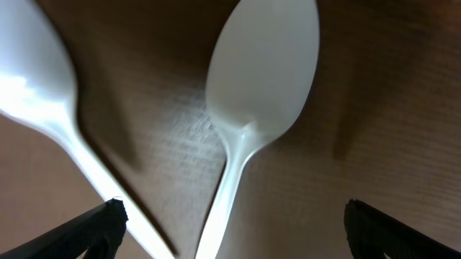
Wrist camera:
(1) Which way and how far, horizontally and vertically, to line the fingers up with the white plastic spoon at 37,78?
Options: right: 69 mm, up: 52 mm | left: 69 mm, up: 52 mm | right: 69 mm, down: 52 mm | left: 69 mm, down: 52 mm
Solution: left: 69 mm, up: 52 mm
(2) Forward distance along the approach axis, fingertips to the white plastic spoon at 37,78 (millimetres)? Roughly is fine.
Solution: 12 mm
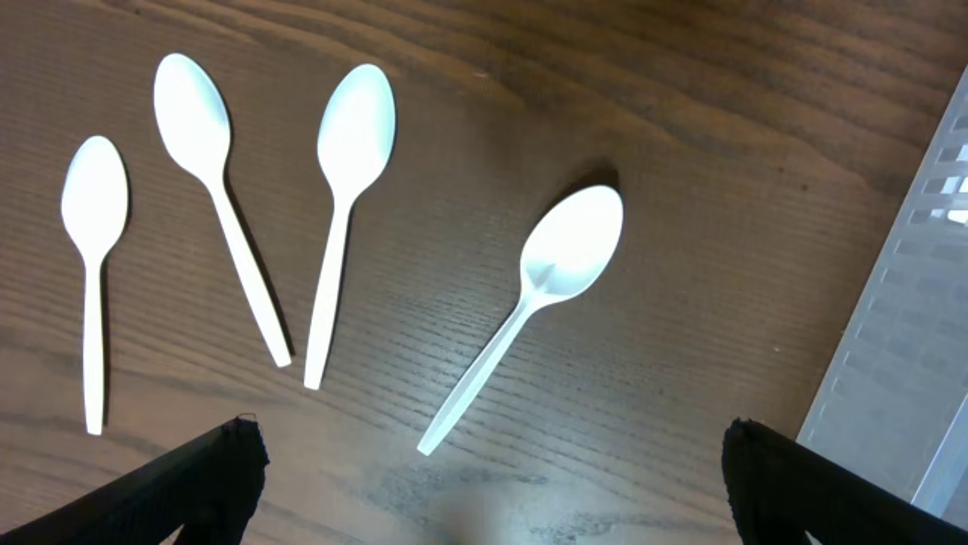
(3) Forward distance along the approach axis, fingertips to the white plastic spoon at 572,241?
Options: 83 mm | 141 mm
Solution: 141 mm
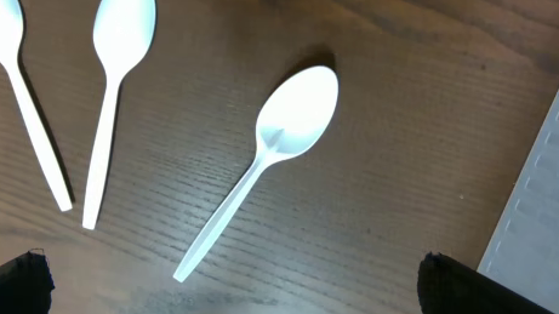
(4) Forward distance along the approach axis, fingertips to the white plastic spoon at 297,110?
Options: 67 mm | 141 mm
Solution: 141 mm
